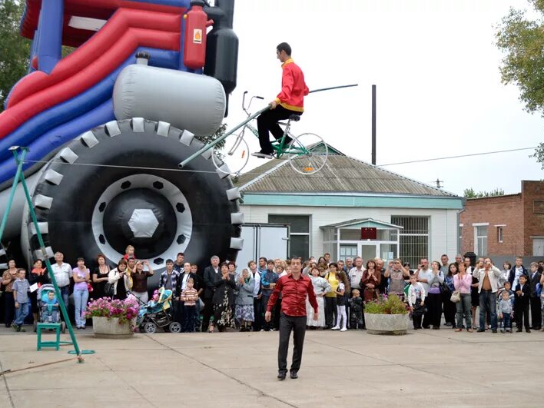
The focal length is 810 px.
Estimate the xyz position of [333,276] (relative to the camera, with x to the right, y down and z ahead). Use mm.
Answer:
(1348, 1574, 17660)

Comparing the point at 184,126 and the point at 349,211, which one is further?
the point at 349,211

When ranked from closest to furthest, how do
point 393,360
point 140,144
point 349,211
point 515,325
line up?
point 393,360 < point 140,144 < point 515,325 < point 349,211

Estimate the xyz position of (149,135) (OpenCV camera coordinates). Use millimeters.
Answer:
(-2482, -1385, 16399)

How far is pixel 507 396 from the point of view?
9.35m

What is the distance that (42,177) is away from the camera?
1574 cm

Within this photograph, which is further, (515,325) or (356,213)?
(356,213)

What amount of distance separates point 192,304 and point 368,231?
1622 cm

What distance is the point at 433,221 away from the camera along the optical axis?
34.1 meters

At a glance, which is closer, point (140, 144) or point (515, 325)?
point (140, 144)

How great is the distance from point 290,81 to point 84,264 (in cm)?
603

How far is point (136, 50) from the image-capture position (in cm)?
1709

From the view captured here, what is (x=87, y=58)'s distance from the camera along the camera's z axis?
16817 mm

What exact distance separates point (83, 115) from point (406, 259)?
2020 cm

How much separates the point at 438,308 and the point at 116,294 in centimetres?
710

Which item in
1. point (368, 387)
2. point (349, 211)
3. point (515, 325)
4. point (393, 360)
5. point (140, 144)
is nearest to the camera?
point (368, 387)

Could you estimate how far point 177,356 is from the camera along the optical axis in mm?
12355

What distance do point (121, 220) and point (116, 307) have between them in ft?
7.90

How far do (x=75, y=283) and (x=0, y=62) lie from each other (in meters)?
19.1

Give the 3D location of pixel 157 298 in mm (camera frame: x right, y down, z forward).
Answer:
(-2247, 1849, 15845)

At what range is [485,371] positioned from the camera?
11.4 m

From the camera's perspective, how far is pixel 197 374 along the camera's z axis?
10599mm

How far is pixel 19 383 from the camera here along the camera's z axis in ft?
31.5
